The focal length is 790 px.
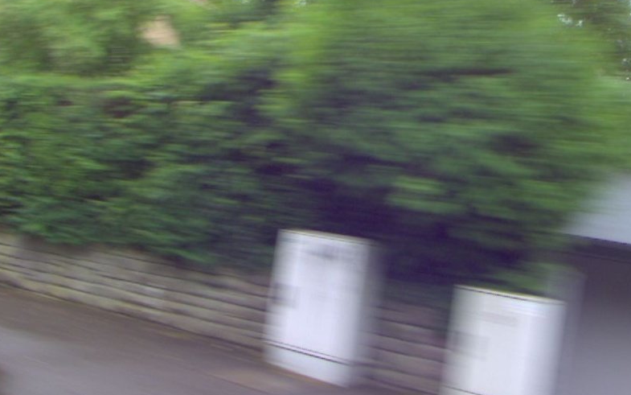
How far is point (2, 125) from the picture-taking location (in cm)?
1105

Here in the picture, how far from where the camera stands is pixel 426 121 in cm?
636

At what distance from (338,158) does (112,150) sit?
11.4ft

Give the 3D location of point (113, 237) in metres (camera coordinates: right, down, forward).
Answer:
(-2.42, 0.47, 9.68)

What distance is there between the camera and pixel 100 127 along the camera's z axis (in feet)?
32.3

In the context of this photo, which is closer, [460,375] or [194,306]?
[460,375]

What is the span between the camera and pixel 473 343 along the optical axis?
6314 millimetres

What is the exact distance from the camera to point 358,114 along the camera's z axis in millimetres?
6720

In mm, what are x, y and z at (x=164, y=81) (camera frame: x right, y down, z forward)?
(-1688, -1249, 9115)

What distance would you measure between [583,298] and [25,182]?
7.19 meters

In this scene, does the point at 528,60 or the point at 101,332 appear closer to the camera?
the point at 528,60

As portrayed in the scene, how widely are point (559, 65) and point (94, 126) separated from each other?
5.90 meters

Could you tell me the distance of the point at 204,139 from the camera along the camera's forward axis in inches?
333

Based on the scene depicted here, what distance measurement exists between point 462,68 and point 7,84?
7.14 metres

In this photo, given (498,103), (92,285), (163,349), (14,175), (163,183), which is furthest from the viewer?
(14,175)

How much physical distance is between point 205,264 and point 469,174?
11.5ft

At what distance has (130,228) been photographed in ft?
31.1

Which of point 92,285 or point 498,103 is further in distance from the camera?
point 92,285

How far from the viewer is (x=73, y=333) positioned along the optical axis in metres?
8.02

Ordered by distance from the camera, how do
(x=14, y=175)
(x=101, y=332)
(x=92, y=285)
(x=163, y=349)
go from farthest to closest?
1. (x=14, y=175)
2. (x=92, y=285)
3. (x=101, y=332)
4. (x=163, y=349)

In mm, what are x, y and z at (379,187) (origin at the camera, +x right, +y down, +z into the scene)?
(567, -88, 7006)

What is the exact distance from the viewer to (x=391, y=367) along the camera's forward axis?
7.24 metres

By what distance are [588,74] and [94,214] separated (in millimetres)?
6232
